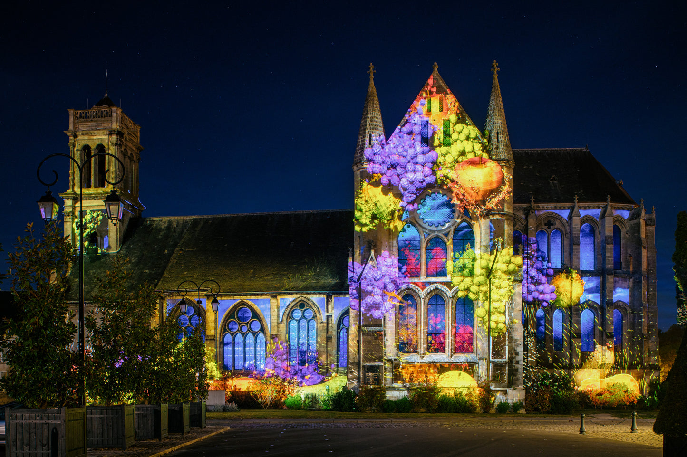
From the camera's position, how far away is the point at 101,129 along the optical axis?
147 feet

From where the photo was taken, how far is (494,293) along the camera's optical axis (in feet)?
105

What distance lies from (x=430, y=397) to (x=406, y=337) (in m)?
3.24

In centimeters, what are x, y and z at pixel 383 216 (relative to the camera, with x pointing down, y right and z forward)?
(-60, 204, 3312)

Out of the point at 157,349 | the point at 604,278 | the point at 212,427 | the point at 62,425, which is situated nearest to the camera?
the point at 62,425

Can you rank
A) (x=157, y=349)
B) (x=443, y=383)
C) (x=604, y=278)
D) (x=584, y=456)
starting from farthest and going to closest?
(x=604, y=278), (x=443, y=383), (x=157, y=349), (x=584, y=456)

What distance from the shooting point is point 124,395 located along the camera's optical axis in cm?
1891

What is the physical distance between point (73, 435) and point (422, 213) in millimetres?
22866

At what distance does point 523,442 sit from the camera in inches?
757

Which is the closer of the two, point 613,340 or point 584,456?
point 584,456

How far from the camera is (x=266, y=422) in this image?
87.9 ft

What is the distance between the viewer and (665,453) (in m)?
13.8

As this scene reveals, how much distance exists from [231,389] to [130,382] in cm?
1894

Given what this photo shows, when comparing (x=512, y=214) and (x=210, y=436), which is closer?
(x=210, y=436)

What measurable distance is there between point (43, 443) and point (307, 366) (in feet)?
80.6

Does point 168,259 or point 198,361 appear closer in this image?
point 198,361

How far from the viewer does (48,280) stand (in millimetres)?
14250

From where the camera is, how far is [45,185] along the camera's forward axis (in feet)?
51.7

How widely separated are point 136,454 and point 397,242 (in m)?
19.9

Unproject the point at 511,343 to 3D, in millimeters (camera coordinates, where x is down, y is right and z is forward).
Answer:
(5798, 8439, 32531)

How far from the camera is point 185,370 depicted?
2219cm

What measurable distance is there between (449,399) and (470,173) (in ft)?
37.4

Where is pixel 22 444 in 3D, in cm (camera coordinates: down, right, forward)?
(434, -645, 1299)
